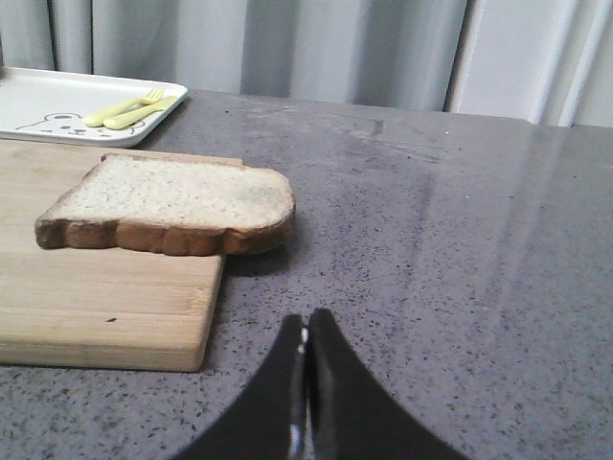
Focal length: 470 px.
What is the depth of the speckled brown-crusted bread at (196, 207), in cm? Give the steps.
Actual span ~ 13.8 cm
Edge pixels: (59, 200), (294, 212)
Span in pixels = sqrt((294 - 59)**2 + (212 - 200)**2) = 235 px
Distance from the camera = focal length * actual span / span in pixels = 470 * 13.8 / 235 = 27.6 cm
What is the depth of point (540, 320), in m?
0.273
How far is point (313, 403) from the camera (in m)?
0.090
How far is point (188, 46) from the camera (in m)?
0.750
